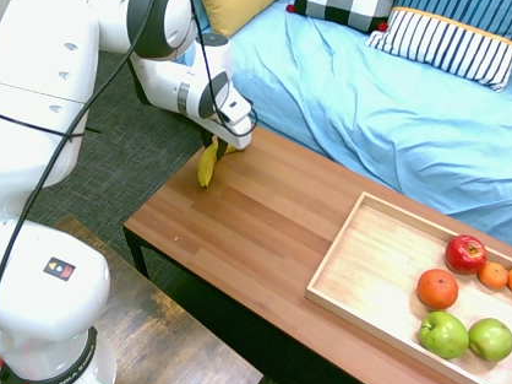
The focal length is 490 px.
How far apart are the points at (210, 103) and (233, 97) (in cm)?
14.8
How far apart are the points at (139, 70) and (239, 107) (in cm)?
26.6
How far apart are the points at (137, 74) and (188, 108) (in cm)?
12.0
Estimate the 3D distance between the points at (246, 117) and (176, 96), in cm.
20.2
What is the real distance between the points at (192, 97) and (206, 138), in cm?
27.7
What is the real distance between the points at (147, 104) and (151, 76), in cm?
8.8
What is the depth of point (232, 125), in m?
1.08
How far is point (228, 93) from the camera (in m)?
1.00
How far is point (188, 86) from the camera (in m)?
0.96
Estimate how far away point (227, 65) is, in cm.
100.7
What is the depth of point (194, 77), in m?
0.96
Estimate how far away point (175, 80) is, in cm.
96.3
